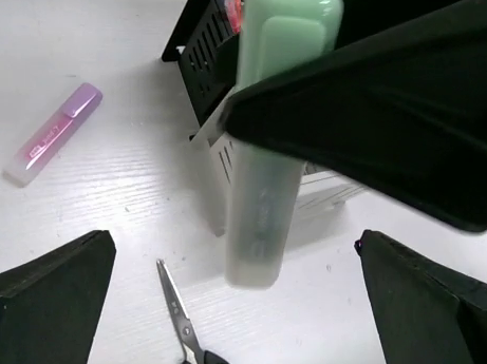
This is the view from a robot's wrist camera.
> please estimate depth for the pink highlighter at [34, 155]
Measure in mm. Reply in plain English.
It's 367 millimeters away.
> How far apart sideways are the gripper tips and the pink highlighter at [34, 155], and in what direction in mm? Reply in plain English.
189 millimeters to the left.
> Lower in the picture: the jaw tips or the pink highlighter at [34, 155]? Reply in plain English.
The jaw tips are lower in the picture.
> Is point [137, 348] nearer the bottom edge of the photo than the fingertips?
Yes.
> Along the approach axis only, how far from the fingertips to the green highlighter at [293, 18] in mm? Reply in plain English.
Approximately 7 millimeters.
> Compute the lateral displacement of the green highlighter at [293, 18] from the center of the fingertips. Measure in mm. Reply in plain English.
My estimate is 15 millimeters to the right.
